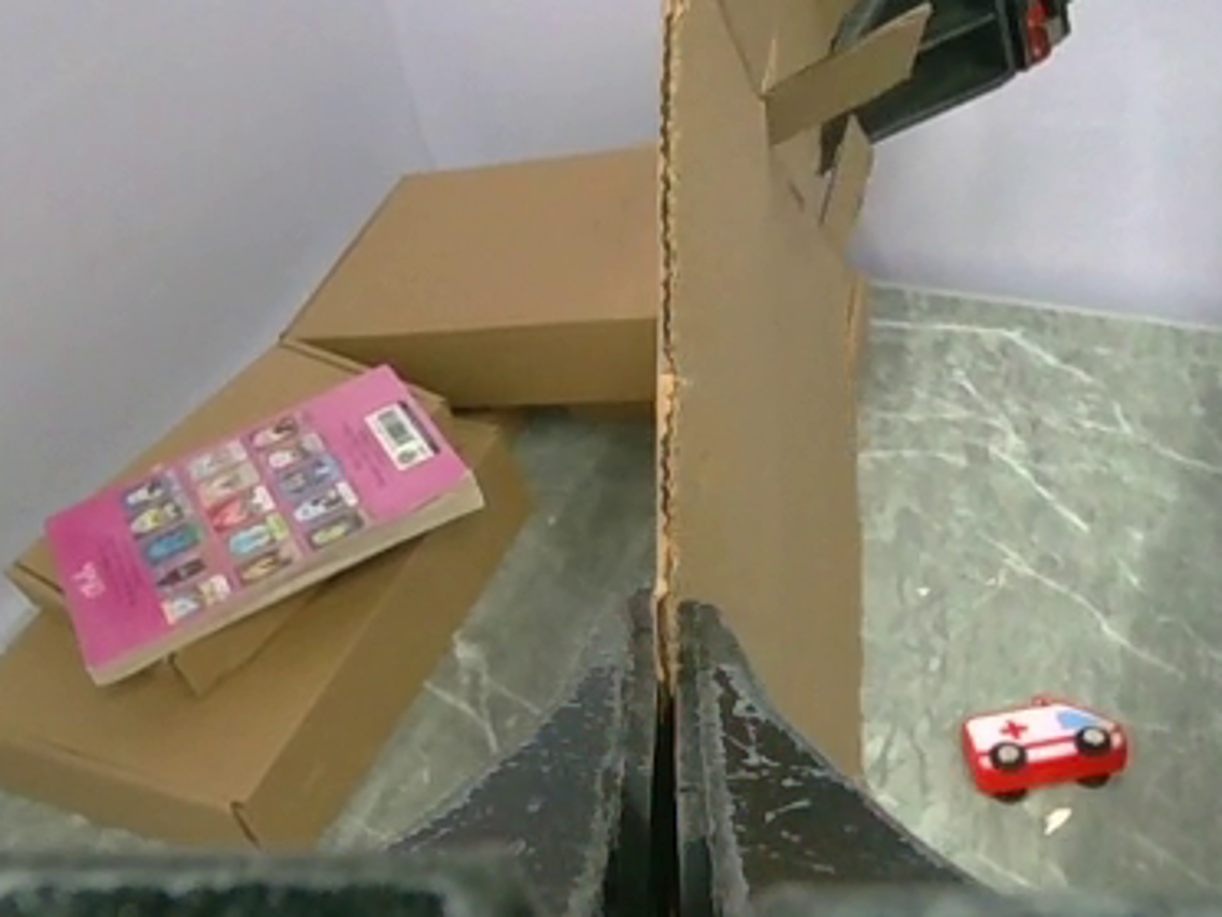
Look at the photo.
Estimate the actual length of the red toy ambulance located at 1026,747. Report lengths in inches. Approx. 2.8 inches
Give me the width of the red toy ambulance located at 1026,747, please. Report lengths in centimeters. Approx. 3.8 centimeters
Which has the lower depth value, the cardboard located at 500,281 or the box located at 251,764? The box
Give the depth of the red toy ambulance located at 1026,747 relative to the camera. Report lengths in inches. Approx. 22.9 inches
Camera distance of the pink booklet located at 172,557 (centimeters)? Approx. 63.0 centimeters
